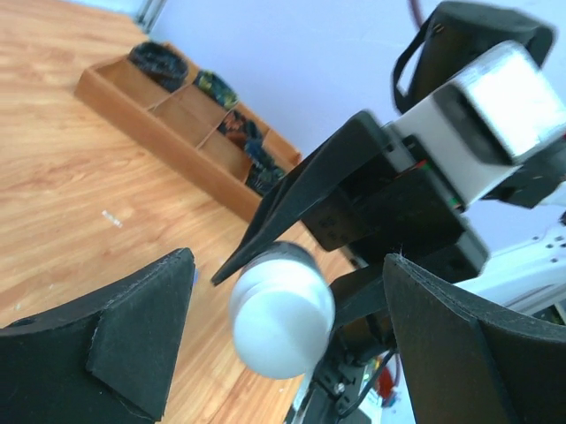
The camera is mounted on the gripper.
To pick up the white cap at (281, 302), how wide is it across?
(A) 0.5 inches (B) 1.7 inches (C) 0.9 inches (D) 0.3 inches
Answer: (B) 1.7 inches
Where along the depth axis is the white cap at (281, 302), counting from the camera?
(A) 0.6 inches (B) 1.3 inches (C) 2.7 inches (D) 5.4 inches
Answer: (D) 5.4 inches
